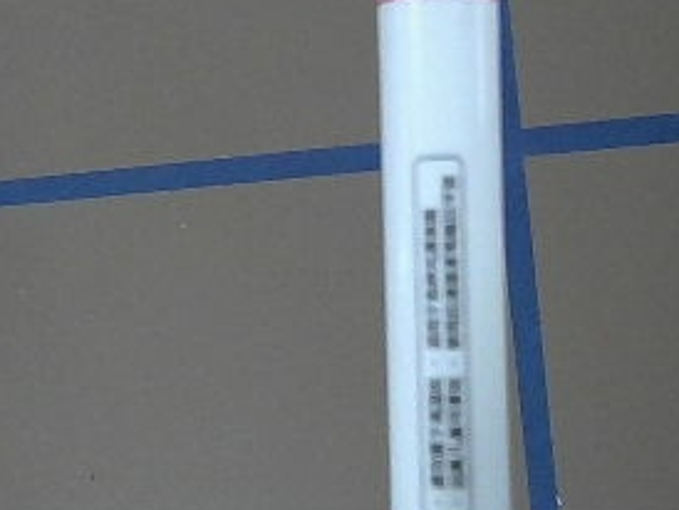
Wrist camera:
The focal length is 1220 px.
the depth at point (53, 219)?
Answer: 46.0 cm
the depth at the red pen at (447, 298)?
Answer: 13.5 cm
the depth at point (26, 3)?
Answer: 45.1 cm
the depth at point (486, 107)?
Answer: 13.5 cm
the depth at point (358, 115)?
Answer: 42.2 cm
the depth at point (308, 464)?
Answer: 44.5 cm
